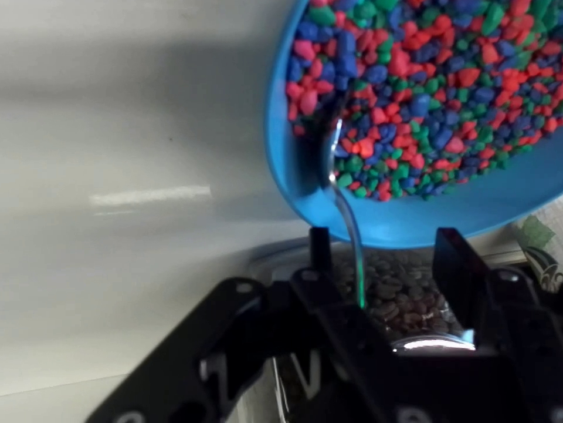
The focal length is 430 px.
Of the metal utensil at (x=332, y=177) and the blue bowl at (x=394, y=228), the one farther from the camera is the blue bowl.
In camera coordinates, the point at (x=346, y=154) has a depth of 0.192 metres.
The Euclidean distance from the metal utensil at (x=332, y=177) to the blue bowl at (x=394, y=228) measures 0.065 metres.
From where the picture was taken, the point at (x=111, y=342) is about 0.356 metres away.
